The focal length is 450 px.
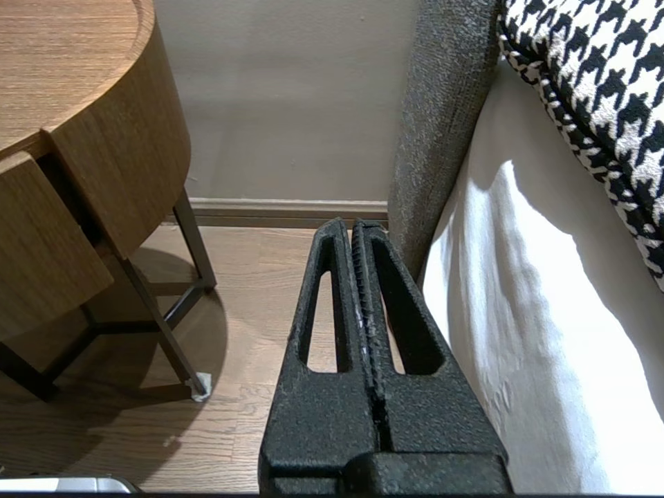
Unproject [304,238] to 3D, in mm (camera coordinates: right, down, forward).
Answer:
(-72, -25, 1138)

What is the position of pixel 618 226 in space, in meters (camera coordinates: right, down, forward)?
(0.159, -0.012, 0.255)

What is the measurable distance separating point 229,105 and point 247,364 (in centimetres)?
52.2

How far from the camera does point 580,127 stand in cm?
25.9

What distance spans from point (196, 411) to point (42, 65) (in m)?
0.686

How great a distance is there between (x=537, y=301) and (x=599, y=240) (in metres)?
0.055

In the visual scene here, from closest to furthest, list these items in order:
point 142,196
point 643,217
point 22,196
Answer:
point 643,217 < point 22,196 < point 142,196

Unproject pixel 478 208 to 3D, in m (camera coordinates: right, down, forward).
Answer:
(0.133, -0.037, 0.417)

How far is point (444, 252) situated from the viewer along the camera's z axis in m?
0.560

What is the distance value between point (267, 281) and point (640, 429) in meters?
0.893

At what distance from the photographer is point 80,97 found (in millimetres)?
319

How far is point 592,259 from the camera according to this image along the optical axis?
26.9cm

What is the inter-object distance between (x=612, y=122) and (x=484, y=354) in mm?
209

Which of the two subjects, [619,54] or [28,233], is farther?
[28,233]

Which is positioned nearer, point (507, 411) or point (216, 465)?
point (507, 411)

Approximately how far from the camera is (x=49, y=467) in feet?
2.524

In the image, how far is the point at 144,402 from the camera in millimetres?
856

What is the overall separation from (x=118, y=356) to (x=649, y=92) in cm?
97.8

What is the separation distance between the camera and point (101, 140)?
32.6 cm

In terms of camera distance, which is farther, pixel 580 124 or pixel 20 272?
pixel 20 272

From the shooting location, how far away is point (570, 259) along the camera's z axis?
0.284 meters

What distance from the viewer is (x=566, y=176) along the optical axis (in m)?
0.297

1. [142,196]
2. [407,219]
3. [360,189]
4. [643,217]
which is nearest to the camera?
[643,217]
